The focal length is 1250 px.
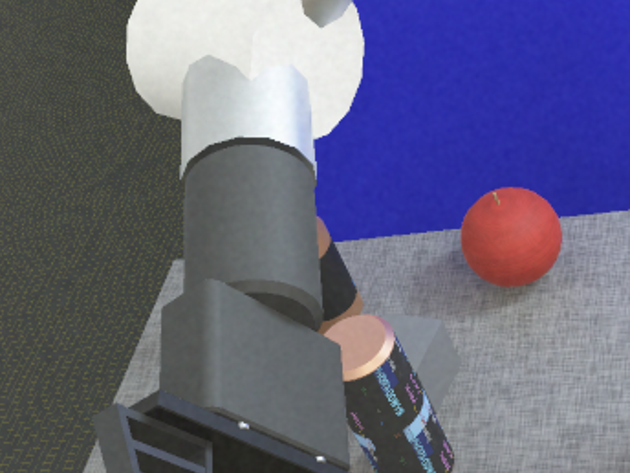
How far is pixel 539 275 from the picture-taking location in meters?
0.92

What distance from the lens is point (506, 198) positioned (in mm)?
912

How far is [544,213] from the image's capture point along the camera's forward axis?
90.6 centimetres

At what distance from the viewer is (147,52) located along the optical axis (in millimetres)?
503

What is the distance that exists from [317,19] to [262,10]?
2.9 centimetres

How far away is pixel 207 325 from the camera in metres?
0.39

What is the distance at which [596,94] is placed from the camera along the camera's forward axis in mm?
1149

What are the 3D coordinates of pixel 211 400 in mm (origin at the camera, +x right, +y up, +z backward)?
(-31, -49, -377)

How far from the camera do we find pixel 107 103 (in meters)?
2.91

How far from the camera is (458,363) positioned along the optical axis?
90.5 cm

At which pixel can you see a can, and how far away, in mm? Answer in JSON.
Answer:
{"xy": [391, 409], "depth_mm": 775}

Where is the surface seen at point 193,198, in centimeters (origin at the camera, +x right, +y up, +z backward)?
(-4.3, 1.3, -44.7)
